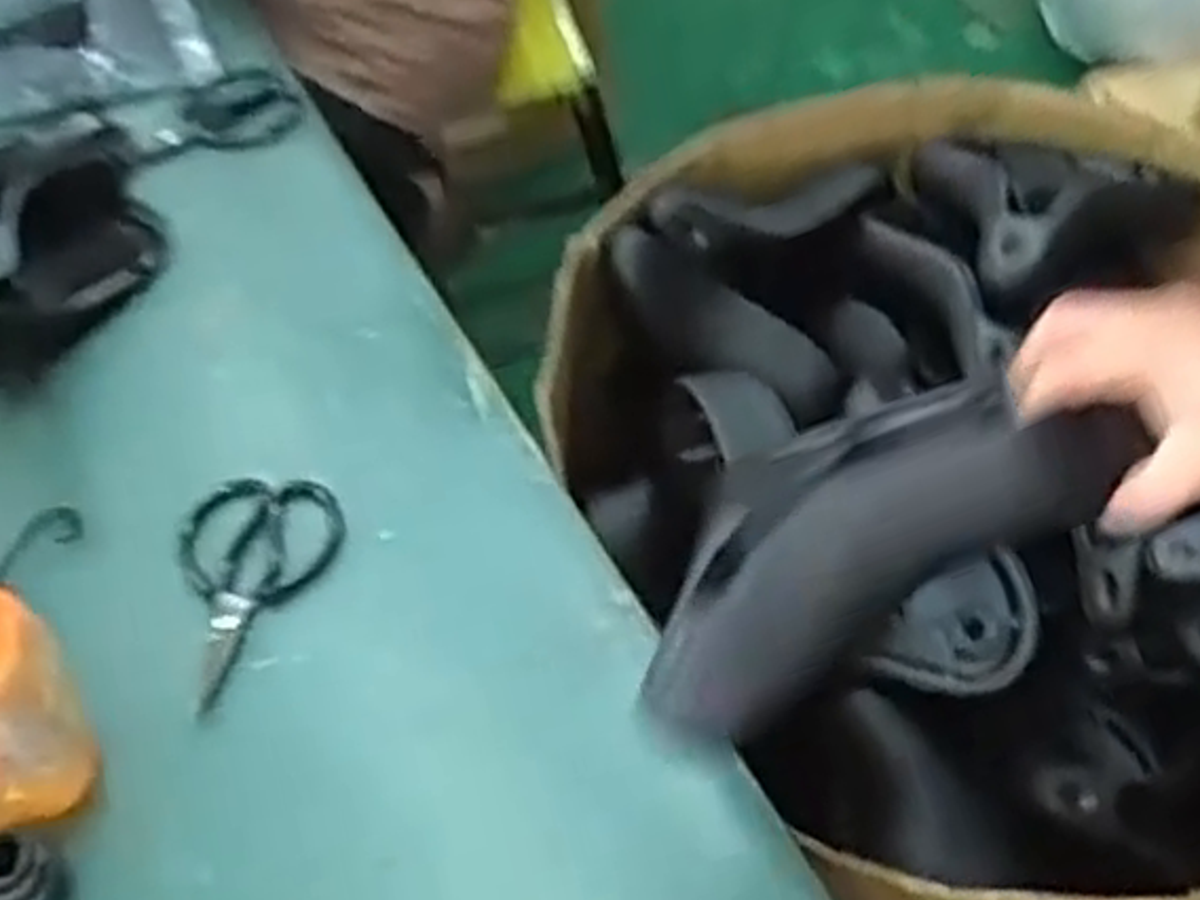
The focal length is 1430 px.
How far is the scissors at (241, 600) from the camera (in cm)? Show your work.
Opposite edges: (345, 518), (197, 701)
True size across the line of sight ≈ 14.8 cm
Size in pixels = sqrt((345 - 197)^2 + (701 - 518)^2) = 235 px
Depth = focal length * true size / size in pixels = 1430 * 14.8 / 235 = 90.1 cm
